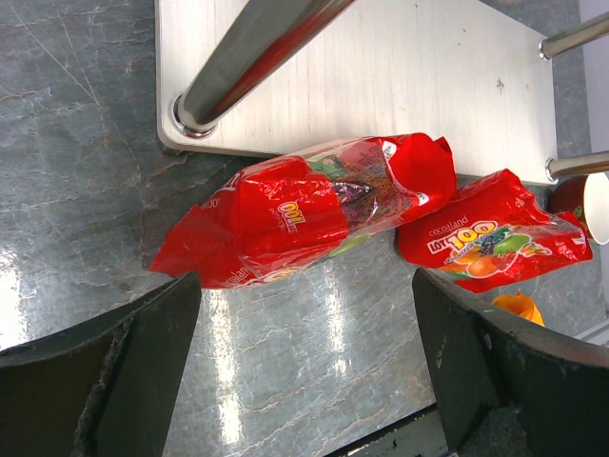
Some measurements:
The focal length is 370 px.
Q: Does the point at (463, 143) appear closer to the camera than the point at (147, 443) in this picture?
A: no
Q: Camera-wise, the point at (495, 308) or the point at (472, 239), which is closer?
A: point at (495, 308)
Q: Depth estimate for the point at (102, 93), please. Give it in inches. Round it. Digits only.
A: 10
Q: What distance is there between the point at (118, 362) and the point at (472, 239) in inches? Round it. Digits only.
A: 13
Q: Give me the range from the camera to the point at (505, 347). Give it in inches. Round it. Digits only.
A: 3
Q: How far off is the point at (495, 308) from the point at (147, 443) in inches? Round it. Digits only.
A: 4
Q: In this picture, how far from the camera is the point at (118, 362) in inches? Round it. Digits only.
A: 4
